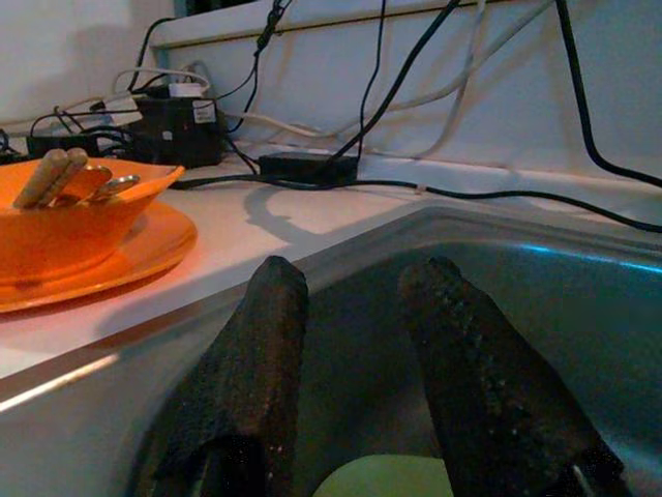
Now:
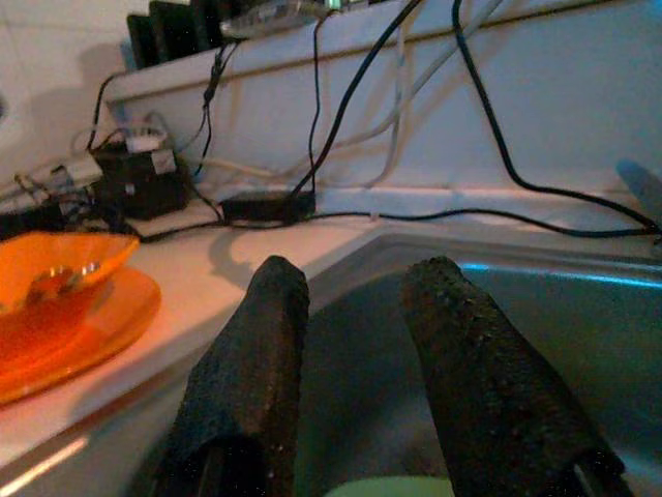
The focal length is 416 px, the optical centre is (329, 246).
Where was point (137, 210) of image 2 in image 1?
[172, 157]
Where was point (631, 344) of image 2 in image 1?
out of view
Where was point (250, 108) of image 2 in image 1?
[302, 63]
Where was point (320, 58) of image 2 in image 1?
[387, 13]
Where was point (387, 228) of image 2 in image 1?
[432, 202]
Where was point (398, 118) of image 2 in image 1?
[465, 83]
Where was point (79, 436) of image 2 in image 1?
[107, 352]
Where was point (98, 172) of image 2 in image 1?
[137, 114]
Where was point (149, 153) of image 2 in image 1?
[191, 101]
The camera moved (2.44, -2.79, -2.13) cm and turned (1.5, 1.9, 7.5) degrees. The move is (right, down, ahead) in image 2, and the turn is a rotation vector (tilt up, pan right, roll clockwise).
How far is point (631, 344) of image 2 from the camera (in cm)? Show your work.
Match in image 1: out of view, so can't triangulate
Depth by eye ~ 30.3 cm
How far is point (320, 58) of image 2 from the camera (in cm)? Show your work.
Match in image 1: (387, 13)
Lens distortion: small
With the camera's turn undone = (387, 13) rotated by (-1.5, -1.9, -7.5) degrees = (343, 23)
Shift in y = 23 - 58 = -35 px
Pixels from centre = 23 - 246 = -223 px
Depth = (focal length * move down - pixels from centre * move ahead) / shift = (416 * (-2.79) - (-223) * (-2.13)) / (-35) = (-1160.64 - 474.99) / (-35) = -1635.63 / (-35) = 46.7 cm
